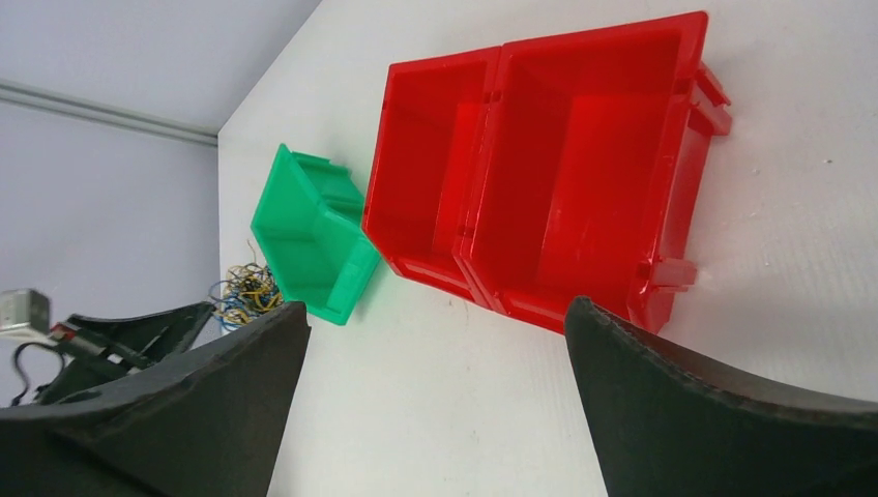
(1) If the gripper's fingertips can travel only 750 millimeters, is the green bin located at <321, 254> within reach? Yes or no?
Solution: yes
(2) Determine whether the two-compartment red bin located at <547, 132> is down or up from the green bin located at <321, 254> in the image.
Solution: up
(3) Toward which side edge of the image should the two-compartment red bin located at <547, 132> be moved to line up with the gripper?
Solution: left
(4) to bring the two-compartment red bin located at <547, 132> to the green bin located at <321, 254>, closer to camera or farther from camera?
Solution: farther
